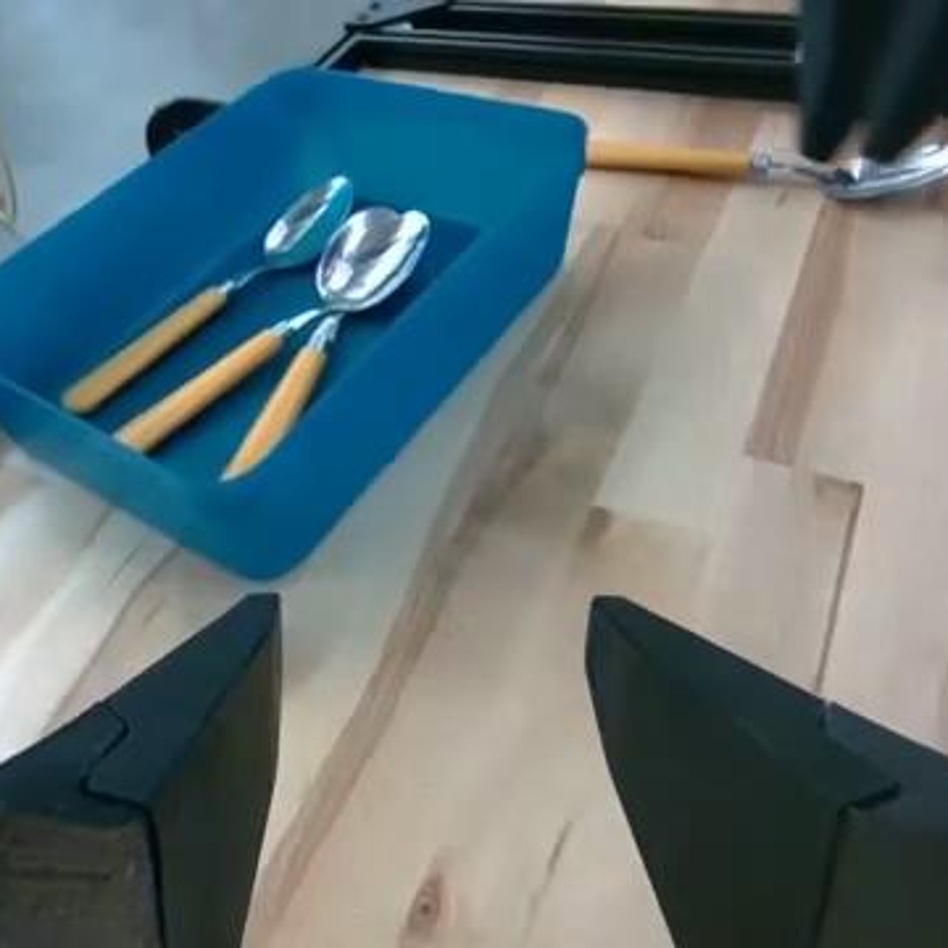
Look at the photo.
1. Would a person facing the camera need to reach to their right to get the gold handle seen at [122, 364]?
yes
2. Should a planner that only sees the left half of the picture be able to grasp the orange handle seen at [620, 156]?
no
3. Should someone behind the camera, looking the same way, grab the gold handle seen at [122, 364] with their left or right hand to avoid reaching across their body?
left
